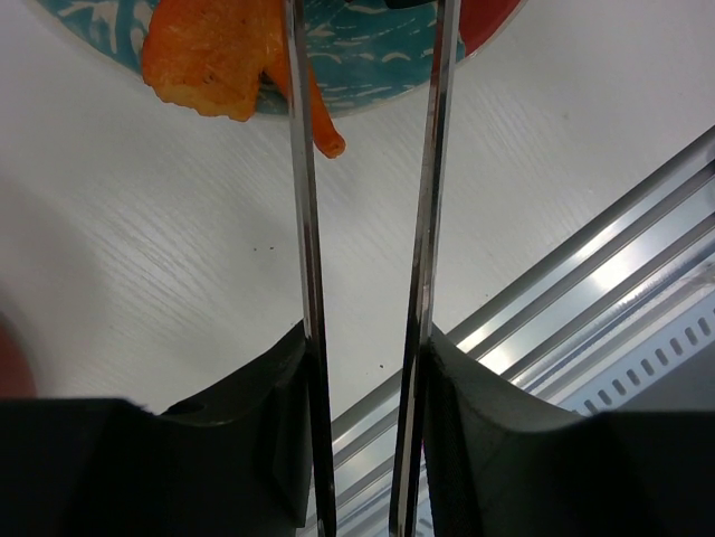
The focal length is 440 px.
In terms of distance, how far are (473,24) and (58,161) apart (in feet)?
0.574

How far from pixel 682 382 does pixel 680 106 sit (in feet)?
0.619

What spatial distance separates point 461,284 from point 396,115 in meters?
0.096

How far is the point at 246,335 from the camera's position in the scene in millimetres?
229

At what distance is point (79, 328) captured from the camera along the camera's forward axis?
0.696ft

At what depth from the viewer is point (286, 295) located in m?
0.223

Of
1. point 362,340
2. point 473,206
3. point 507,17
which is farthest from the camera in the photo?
point 362,340

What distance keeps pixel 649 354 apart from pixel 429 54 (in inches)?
9.43

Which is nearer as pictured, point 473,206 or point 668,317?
point 473,206

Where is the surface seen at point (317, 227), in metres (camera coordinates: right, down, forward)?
(-0.022, -0.020, 0.210)

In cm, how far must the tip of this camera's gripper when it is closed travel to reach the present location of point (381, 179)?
8.3

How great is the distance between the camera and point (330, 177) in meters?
0.201

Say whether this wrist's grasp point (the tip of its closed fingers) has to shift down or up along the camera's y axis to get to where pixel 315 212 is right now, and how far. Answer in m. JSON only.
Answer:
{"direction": "up", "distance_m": 0.046}

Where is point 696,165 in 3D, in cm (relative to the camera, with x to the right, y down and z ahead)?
(17.8, -5.5, 23.0)

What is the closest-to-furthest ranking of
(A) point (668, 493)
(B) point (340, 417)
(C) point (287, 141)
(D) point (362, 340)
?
(A) point (668, 493) < (C) point (287, 141) < (D) point (362, 340) < (B) point (340, 417)

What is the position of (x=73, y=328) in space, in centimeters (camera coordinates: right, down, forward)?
(-14.2, 2.9, 21.2)

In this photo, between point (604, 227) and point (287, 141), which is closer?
point (287, 141)

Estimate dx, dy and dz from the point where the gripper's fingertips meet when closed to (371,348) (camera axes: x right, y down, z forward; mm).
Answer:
(4, 25, 96)

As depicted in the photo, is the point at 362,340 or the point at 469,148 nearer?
the point at 469,148

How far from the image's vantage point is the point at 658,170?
22.8cm

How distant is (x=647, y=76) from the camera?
20.5cm

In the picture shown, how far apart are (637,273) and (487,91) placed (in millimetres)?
145

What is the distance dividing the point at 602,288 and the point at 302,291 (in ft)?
0.570

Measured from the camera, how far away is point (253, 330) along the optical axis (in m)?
0.228

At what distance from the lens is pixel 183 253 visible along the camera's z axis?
0.205 metres

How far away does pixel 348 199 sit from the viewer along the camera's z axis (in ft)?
0.678

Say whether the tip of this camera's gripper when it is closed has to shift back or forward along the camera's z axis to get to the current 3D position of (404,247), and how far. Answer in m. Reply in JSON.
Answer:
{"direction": "forward", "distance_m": 0.073}
